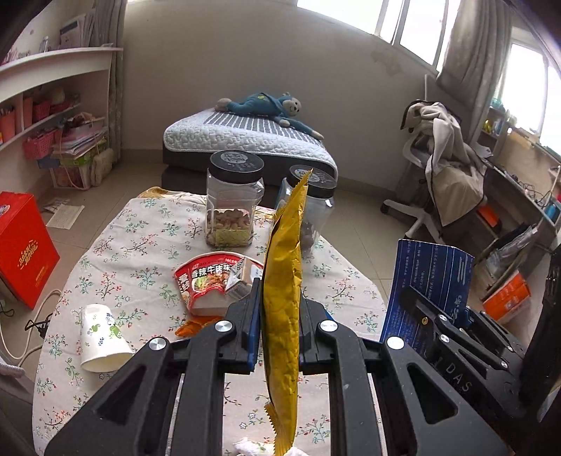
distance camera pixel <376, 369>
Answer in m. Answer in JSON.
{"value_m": 0.062}
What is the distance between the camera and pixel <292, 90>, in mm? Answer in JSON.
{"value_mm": 985}
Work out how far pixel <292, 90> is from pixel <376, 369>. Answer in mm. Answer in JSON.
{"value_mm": 1231}
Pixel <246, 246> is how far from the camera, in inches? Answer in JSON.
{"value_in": 16.9}
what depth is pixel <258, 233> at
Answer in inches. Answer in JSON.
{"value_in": 18.4}
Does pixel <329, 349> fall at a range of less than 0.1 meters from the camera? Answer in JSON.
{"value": true}
